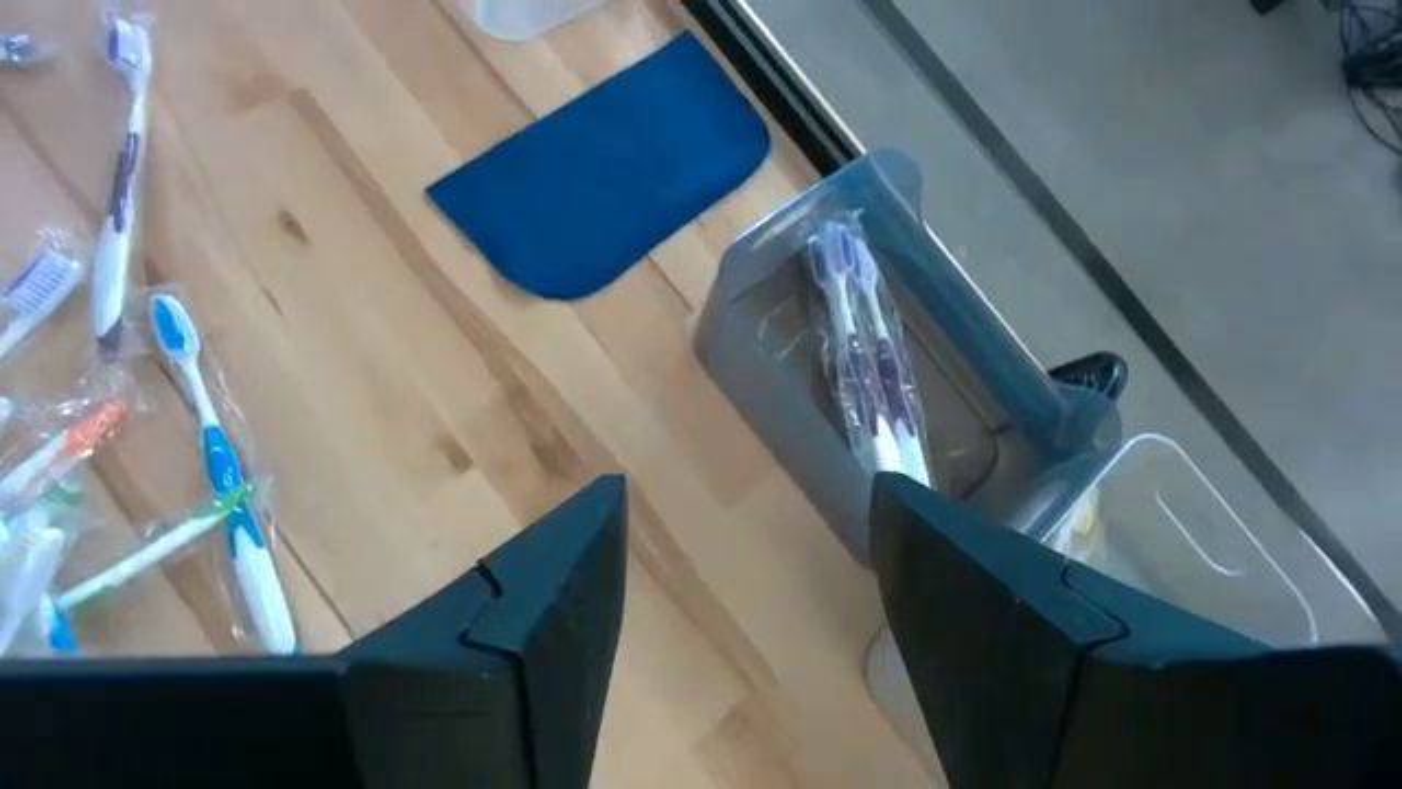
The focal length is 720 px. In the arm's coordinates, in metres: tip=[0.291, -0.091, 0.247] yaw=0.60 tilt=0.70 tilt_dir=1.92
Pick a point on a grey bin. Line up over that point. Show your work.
Grey bin: at (1015, 424)
Going straight down, the gripper lands at: (611, 583)
Gap right in the picture ≈ 0.235 m
Gap up in the picture ≈ 0.094 m
Picture right, in the arm's axes = (cos(yaw), sin(yaw)) = (cos(0.60), sin(0.60)) = (0.825, 0.565)
Picture up, in the arm's axes = (-sin(yaw), cos(yaw)) = (-0.565, 0.825)
Move = gap right × picture right + gap up × picture up = 0.235 × (0.825, 0.565) + 0.094 × (-0.565, 0.825) = (0.141, 0.210) m
Goal = tip + move = (0.291, -0.091) + (0.141, 0.210) = (0.432, 0.119) m
Length of the move = √(0.141² + 0.210²) = 0.253 m
Lined up before the move (within 0.02 m)? 0.253 ≥ 0.02, so no
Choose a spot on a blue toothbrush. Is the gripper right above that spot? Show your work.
Blue toothbrush: at (178, 338)
Going straight down, the gripper lands at: (611, 583)
Gap right in the picture ≈ -0.201 m
Gap up in the picture ≈ 0.103 m
Picture right, in the arm's axes = (cos(yaw), sin(yaw)) = (cos(0.60), sin(0.60)) = (0.825, 0.565)
Picture up, in the arm's axes = (-sin(yaw), cos(yaw)) = (-0.565, 0.825)
Move = gap right × picture right + gap up × picture up = -0.201 × (0.825, 0.565) + 0.103 × (-0.565, 0.825) = (-0.224, -0.029) m
Goal = tip + move = (0.291, -0.091) + (-0.224, -0.029) = (0.067, -0.120) m
Length of the move = √((-0.224)² + (-0.029)²) = 0.226 m
Lined up (within 0.02 m)? 0.226 ≥ 0.02, so no
